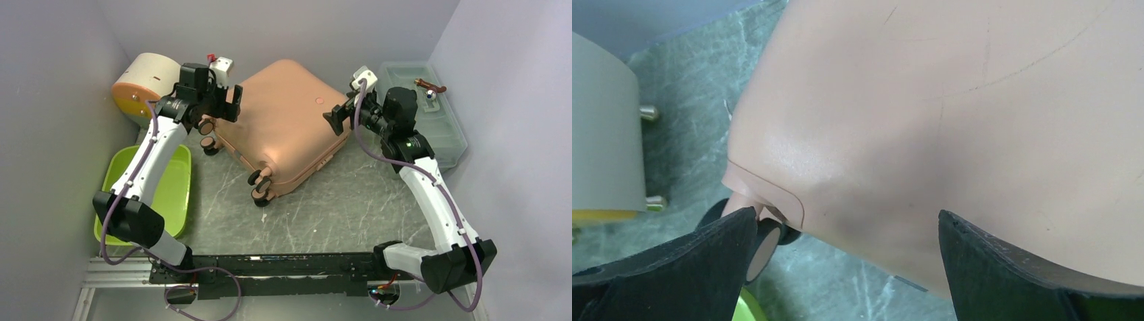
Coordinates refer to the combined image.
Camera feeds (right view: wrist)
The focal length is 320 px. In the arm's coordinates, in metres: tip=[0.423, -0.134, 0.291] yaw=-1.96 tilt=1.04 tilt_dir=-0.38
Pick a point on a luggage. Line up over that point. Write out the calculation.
Luggage: pixel (960, 110)
Spot straight below the gripper: (850, 219)
Gap right in the picture ≈ 0.067 m
Gap up in the picture ≈ 0.068 m
Picture right, in the arm's axes = (cos(yaw), sin(yaw)) = (cos(-1.96), sin(-1.96)) = (-0.379, -0.925)
Picture up, in the arm's axes = (-sin(yaw), cos(yaw)) = (0.925, -0.379)
Move = gap right * picture right + gap up * picture up = 0.067 * (-0.379, -0.925) + 0.068 * (0.925, -0.379) = (0.038, -0.088) m
Goal = tip + move = (0.423, -0.134) + (0.038, -0.088) = (0.461, -0.222) m
Length of the move = sqrt(0.038^2 + (-0.088)^2) = 0.096 m
Lined up to begin with (within 0.02 m)? 0.096 >= 0.02, so no
